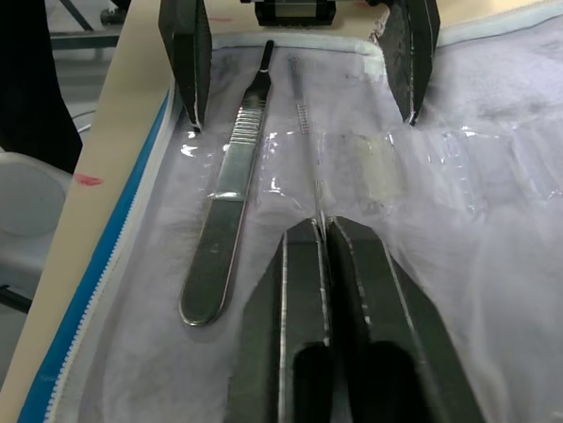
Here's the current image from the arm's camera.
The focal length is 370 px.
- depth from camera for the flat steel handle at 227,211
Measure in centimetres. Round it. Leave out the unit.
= 11
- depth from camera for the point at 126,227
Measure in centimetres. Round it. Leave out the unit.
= 10
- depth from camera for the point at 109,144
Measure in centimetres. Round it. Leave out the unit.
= 14
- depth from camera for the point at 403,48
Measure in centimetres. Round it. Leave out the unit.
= 12
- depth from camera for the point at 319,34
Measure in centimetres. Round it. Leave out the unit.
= 16
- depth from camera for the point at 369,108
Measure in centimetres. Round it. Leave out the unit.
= 14
